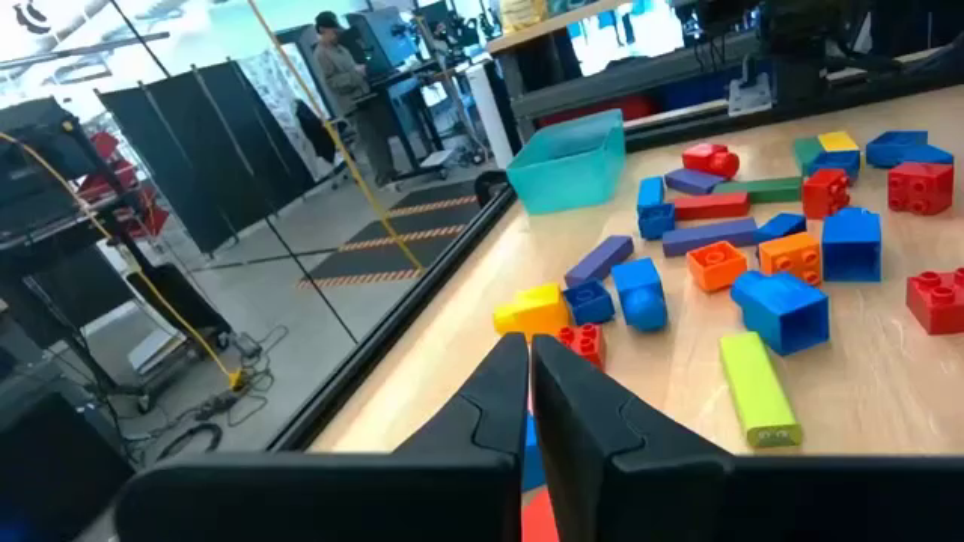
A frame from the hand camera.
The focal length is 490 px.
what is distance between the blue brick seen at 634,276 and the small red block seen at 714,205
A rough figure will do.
Approximately 16 cm.

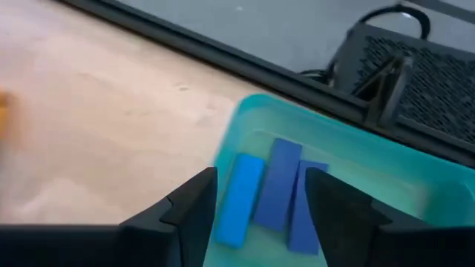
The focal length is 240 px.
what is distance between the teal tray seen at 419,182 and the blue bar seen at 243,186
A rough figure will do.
Approximately 16 cm.

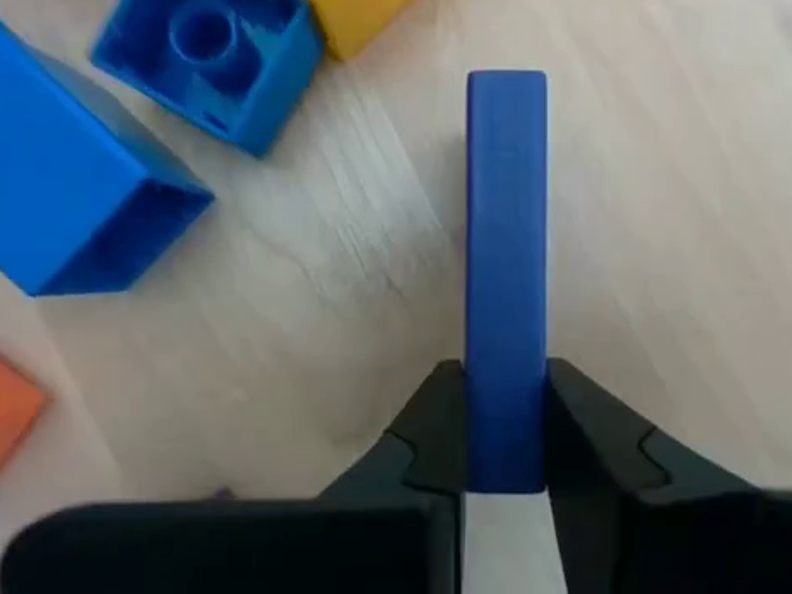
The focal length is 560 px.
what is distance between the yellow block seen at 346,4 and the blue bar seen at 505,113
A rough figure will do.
Approximately 4 cm.

